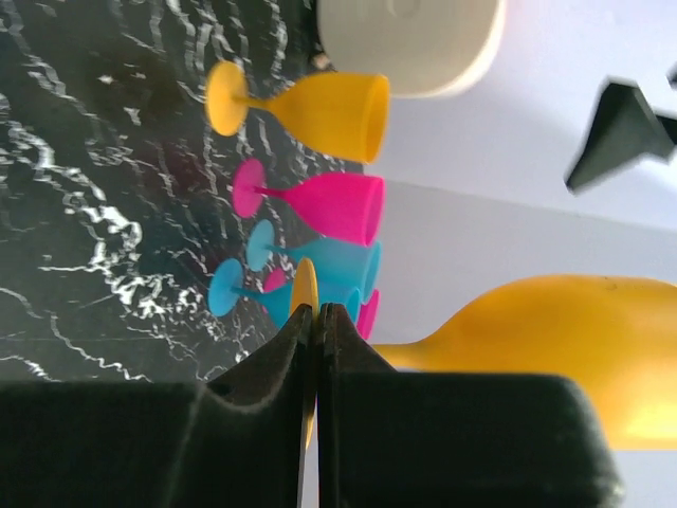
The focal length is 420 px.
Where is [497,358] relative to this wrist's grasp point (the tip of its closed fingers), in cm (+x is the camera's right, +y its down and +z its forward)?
(6.9, 2.2, 1.1)

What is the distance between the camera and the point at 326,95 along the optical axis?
1.211 feet

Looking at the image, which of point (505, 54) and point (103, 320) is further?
point (505, 54)

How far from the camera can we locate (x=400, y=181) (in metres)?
1.062

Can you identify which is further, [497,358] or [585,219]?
[585,219]

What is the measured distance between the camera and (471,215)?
3.237 ft

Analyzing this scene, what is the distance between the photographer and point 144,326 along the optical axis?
1.298ft

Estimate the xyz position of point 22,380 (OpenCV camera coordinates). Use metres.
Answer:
(-0.222, 0.086, 0.288)

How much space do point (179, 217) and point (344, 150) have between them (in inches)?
6.85

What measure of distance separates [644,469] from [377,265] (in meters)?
0.578

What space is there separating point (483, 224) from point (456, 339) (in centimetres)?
86.0

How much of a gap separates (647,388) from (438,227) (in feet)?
2.778

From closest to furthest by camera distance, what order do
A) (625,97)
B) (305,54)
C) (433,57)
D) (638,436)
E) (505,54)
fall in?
(638,436) < (625,97) < (433,57) < (305,54) < (505,54)

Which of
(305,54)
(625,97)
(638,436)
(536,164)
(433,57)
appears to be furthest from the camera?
(536,164)

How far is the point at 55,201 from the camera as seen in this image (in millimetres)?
281

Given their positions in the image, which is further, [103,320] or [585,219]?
[585,219]

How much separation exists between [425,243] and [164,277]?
66.6 centimetres

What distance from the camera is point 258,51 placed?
473 millimetres

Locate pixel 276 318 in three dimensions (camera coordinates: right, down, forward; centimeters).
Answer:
(-7.2, 6.9, 47.6)

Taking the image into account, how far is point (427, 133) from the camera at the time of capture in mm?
916

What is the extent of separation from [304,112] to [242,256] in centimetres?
23.5

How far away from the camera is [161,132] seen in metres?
0.360

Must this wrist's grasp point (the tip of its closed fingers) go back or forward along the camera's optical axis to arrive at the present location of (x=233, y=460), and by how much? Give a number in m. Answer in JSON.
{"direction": "back", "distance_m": 0.115}

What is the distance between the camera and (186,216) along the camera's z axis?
0.421 m

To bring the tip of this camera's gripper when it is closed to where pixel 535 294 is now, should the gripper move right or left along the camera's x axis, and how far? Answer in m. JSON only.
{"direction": "right", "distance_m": 0.089}

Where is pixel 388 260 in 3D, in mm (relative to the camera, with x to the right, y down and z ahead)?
(112, 7, 942)

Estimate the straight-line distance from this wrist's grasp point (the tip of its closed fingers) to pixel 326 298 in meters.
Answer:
0.306
